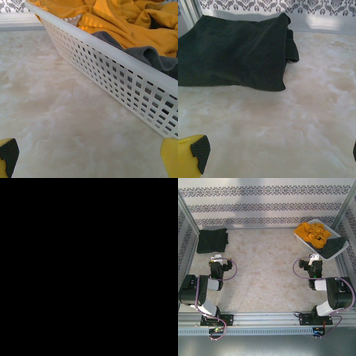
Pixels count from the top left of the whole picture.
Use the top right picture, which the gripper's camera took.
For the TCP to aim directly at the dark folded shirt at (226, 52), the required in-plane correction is nine centimetres left and two centimetres up.
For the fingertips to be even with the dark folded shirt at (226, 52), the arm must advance eighteen centimetres.
